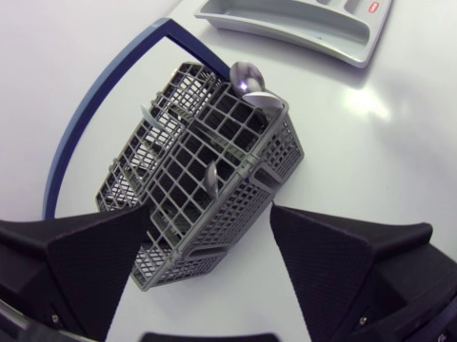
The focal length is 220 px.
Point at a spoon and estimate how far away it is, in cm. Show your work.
Location: (247, 79)
Edges: (230, 81), (260, 73)
Size in the image = sqrt((260 - 230)^2 + (81 - 73)^2) = 31 px
Physical size: about 2.3 cm
Distance = focal length * physical size / size in the image = 220 * 2.3 / 31 = 16.3 cm
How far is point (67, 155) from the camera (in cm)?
13.0
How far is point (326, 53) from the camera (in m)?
0.265
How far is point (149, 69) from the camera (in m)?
0.520
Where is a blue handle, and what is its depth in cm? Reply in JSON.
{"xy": [166, 28], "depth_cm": 12.7}
